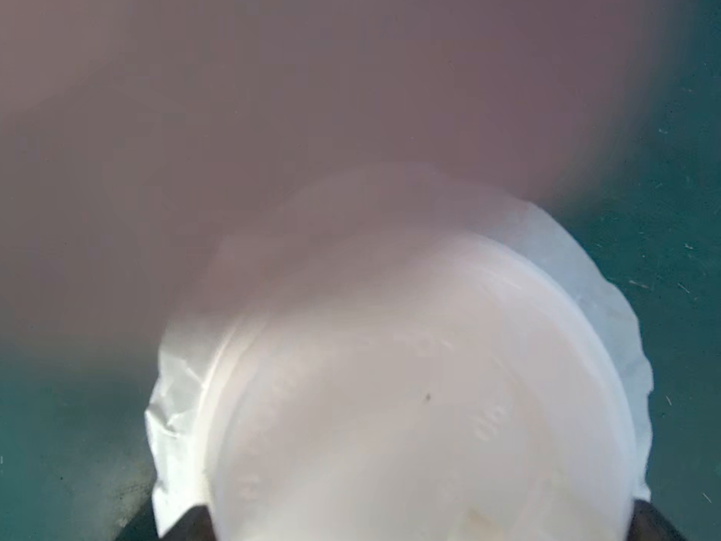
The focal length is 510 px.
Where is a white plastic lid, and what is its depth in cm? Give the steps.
Location: (413, 408)
Endpoints: (206, 483), (638, 483)
Span in the image = 638 - 206 = 432 px
Real span ≈ 7.8 cm
Distance from the camera = focal length · real span / span in the image = 510 · 7.8 / 432 = 9.2 cm
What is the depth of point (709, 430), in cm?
27.9
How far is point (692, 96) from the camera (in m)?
0.275
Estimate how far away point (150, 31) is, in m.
0.287
